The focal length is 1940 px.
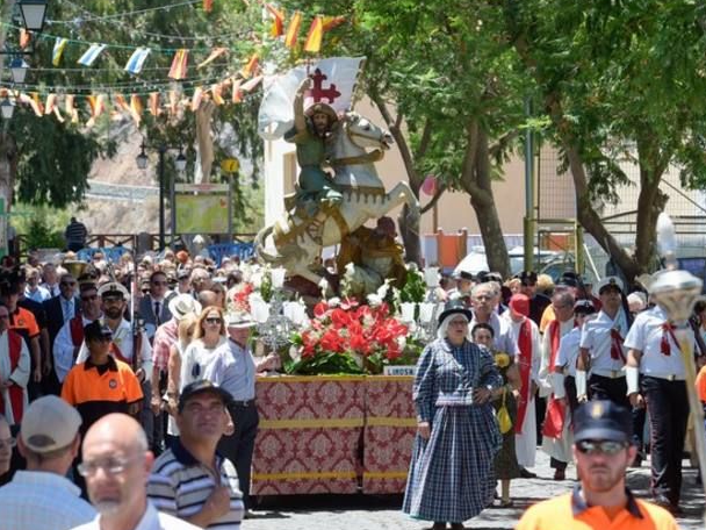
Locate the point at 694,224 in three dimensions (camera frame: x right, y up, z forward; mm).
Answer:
(5056, 592, 28638)

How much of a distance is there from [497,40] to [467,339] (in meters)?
8.43

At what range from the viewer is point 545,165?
4392 centimetres

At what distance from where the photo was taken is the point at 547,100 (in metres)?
21.4

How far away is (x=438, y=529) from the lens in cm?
1395

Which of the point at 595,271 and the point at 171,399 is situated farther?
the point at 595,271

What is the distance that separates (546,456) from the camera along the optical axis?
63.9 feet

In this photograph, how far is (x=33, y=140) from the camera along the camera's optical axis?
54155mm

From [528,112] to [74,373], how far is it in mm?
15840

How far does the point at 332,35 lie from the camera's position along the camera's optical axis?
3050 cm

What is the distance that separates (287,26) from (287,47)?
51 cm

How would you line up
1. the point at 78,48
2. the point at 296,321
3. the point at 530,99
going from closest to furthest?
the point at 296,321 < the point at 530,99 < the point at 78,48

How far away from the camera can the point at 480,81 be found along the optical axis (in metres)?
28.8

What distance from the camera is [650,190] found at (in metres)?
26.1

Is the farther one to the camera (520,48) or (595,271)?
(595,271)

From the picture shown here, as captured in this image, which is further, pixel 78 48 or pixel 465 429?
pixel 78 48

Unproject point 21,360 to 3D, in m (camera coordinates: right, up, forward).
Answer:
(-2.75, -0.79, 16.09)

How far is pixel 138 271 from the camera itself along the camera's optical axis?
27464 millimetres

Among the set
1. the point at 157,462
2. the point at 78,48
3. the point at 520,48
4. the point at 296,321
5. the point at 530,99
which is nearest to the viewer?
the point at 157,462

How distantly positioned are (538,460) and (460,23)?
20.0ft

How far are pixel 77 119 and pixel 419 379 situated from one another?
33793 millimetres

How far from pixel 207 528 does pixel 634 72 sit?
9.83m

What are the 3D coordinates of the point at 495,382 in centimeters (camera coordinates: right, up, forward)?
(103, -85, 1400)
